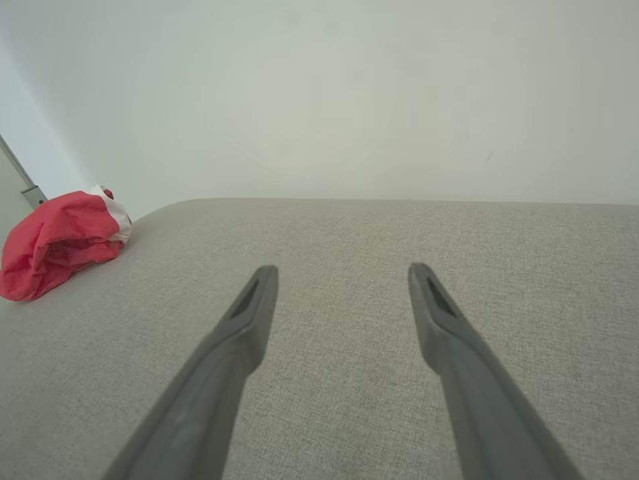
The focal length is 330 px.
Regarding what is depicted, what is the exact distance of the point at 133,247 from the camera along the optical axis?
0.466 meters

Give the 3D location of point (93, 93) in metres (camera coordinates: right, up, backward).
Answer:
(-0.540, 0.352, -0.813)

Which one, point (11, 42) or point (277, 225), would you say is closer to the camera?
point (277, 225)

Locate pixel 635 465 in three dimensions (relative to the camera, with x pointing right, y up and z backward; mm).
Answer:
(139, -100, -124)

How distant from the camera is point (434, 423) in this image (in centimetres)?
16.4

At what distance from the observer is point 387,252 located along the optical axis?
0.980 feet

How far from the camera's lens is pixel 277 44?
52.8cm

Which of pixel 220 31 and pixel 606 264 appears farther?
pixel 220 31

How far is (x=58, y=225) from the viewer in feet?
1.315

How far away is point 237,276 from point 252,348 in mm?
247

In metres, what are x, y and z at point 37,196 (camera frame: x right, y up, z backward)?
(-0.780, 0.121, -0.953)

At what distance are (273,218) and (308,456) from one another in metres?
0.303

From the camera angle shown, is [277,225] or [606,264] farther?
[277,225]

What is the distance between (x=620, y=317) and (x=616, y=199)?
328 mm

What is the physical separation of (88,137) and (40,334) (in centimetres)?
76.8

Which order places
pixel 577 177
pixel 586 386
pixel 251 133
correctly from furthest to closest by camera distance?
pixel 251 133
pixel 577 177
pixel 586 386

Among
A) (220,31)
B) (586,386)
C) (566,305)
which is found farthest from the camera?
(220,31)

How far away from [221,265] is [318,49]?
0.367 metres

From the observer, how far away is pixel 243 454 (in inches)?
7.22

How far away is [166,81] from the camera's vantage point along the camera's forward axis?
26.98 inches

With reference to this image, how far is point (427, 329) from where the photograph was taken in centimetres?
8.6

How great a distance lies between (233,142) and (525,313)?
0.625 m

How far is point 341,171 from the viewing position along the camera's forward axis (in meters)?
0.596
